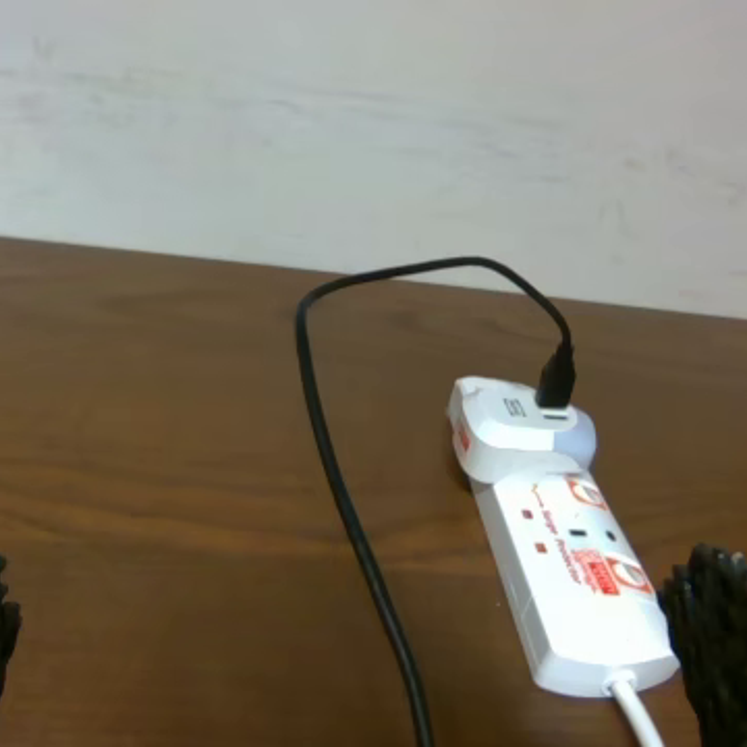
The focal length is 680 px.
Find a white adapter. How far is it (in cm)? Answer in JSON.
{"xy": [590, 621], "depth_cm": 28.4}
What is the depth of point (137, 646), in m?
0.270
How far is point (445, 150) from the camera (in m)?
0.563
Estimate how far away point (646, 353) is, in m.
0.545
